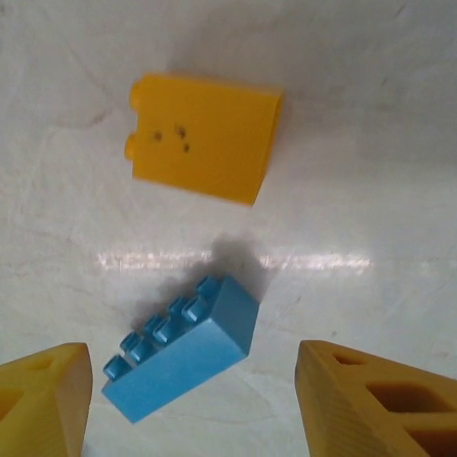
Input: If the gripper moves 4 in in the direction it points, is it still short of the yellow lego near x=204, y=137, or not? Answer yes or no.
Output: no
Input: If the end effector travels 0.9 in straight along where it's pointed, does it stop short of the blue lego near x=181, y=346? Answer yes or no.
Output: yes
Input: To get the yellow lego near x=204, y=137 straight ahead of the gripper, up or down in its camera view?
Output: up
